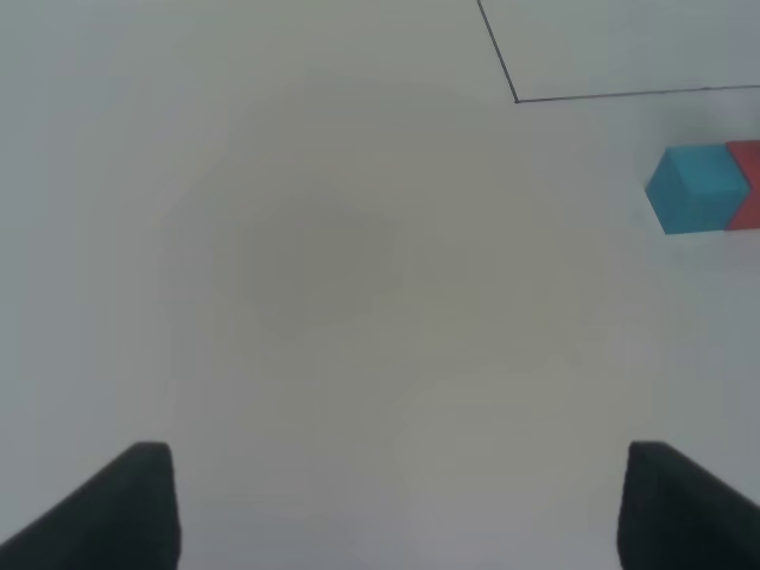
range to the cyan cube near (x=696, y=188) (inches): 17
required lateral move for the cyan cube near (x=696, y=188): right
